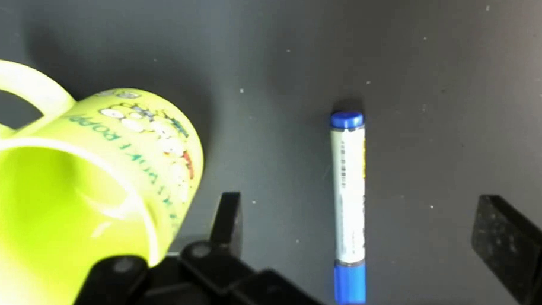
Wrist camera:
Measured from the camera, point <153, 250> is 7 inches away.
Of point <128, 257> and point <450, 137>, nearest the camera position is point <128, 257>.
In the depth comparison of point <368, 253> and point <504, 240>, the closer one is point <504, 240>.
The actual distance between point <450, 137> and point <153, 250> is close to 7 inches.
